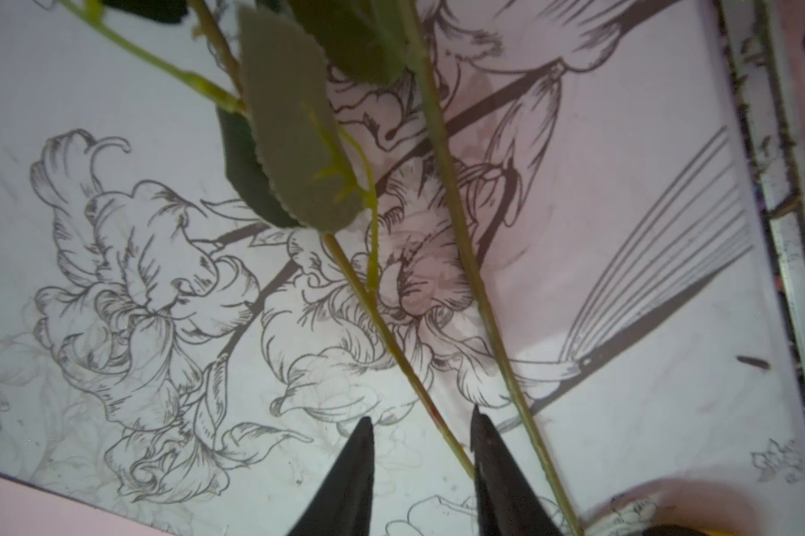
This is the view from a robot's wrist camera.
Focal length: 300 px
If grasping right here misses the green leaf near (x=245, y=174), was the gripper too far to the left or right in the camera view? right
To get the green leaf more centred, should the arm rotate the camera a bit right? no
